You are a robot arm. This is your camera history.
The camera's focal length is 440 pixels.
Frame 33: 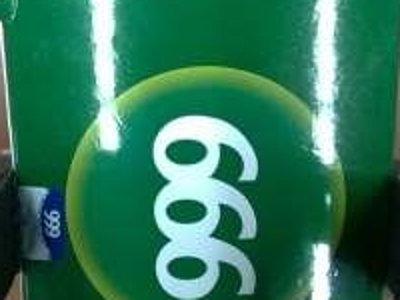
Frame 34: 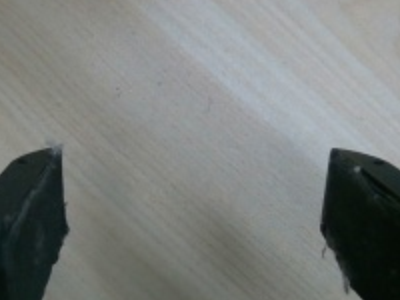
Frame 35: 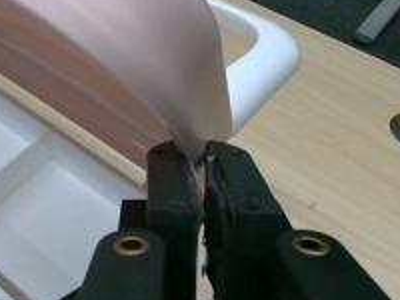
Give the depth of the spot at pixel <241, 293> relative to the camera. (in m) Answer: The spot at pixel <241, 293> lies at roughly 0.078 metres from the camera.
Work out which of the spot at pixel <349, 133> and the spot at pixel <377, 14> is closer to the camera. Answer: Checking the spot at pixel <349, 133> against the spot at pixel <377, 14>, the one with less depth is the spot at pixel <349, 133>.
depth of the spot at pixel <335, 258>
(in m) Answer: The spot at pixel <335, 258> has a depth from the camera of 0.070 metres.
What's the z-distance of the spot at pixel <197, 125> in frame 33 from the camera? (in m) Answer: The spot at pixel <197, 125> in frame 33 appears at a camera distance of 0.075 metres.
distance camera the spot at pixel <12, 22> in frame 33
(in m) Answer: The spot at pixel <12, 22> in frame 33 has a depth from the camera of 0.070 metres.
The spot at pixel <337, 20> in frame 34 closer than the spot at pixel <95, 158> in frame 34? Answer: No
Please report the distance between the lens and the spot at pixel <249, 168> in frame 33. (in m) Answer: The depth of the spot at pixel <249, 168> in frame 33 is 0.077 metres.
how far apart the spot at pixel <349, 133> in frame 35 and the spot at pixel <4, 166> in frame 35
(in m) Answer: Going straight from the spot at pixel <349, 133> in frame 35 to the spot at pixel <4, 166> in frame 35 covers 0.326 metres.
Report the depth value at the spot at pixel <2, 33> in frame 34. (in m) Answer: The camera sees the spot at pixel <2, 33> in frame 34 at a depth of 0.132 metres.
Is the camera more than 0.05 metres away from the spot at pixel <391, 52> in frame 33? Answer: Yes
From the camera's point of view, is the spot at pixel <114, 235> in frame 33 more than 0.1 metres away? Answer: No
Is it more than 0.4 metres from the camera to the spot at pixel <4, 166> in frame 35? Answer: No
